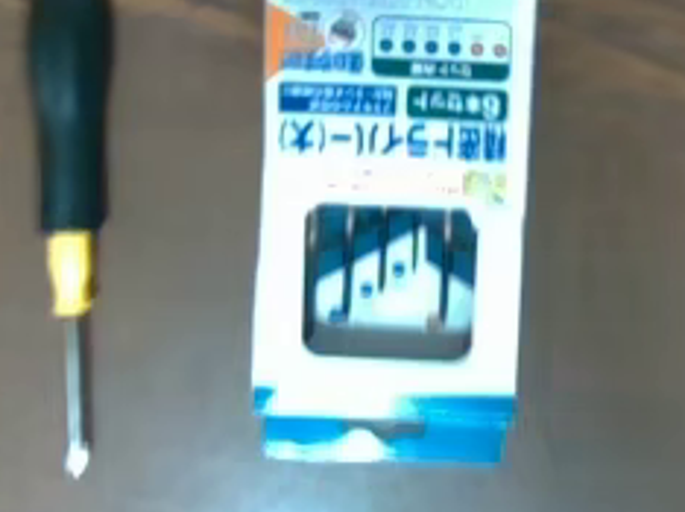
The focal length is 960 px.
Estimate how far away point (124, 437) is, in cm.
30.1
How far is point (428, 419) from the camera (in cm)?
27.5
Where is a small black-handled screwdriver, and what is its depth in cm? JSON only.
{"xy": [68, 21], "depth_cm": 27.5}
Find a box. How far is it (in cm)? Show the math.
Pixel: (402, 30)
Edges: (261, 202), (524, 213)
Size in the image = √((524 − 261)² + (213 − 202)²) = 263 px
True size ≈ 7.5 cm
Depth = focal length × true size ÷ size in the image = 960 × 7.5 ÷ 263 = 27.4 cm
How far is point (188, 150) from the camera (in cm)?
29.2
